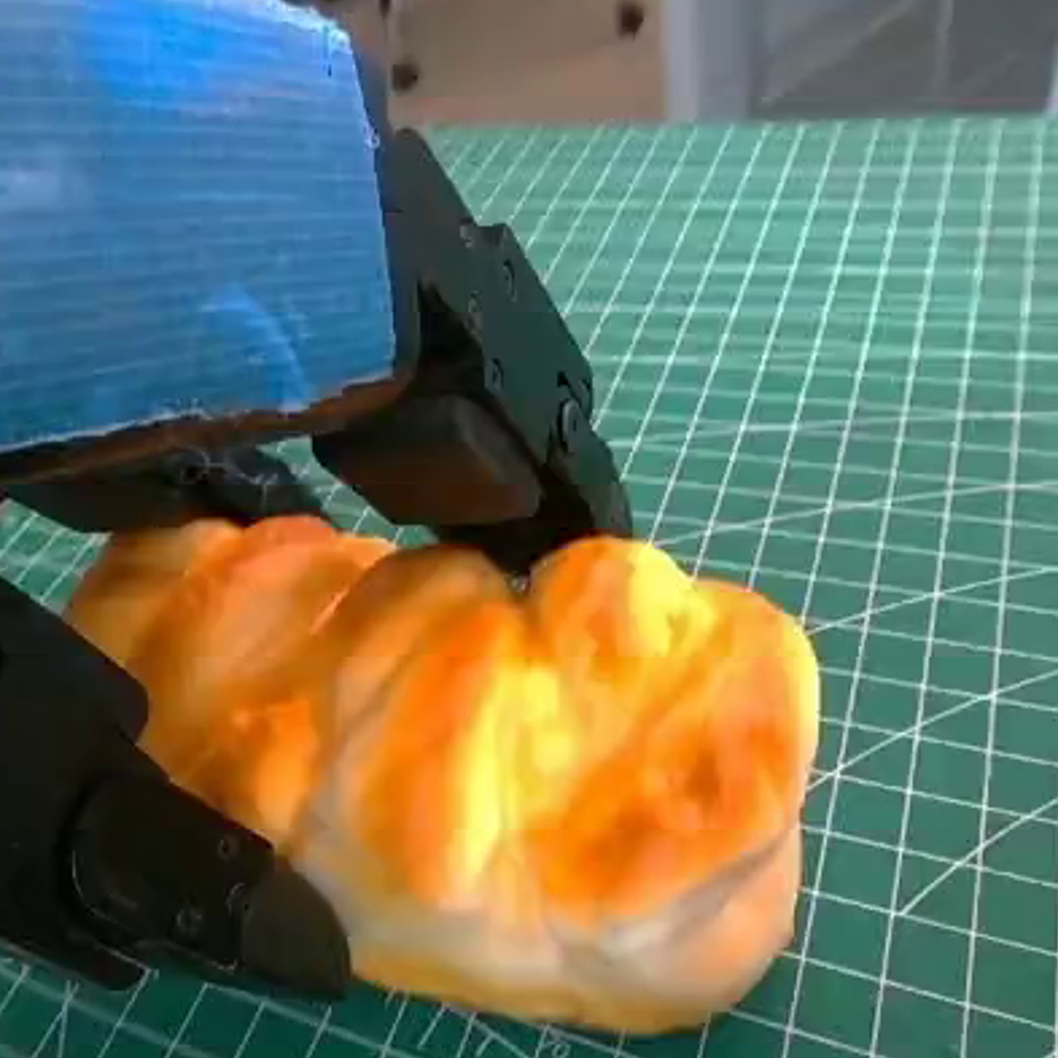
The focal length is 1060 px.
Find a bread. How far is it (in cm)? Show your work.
Pixel: (537, 787)
Opposite edges: (405, 988), (456, 549)
Size in pixels = sqrt((456 - 405)^2 + (988 - 549)^2) = 442 px
Actual size: about 5.5 cm
Depth = focal length * actual size / size in pixels = 1060 * 5.5 / 442 = 13.2 cm
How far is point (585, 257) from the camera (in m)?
0.263
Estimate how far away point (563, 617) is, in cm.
13.2
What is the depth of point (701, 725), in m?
0.121
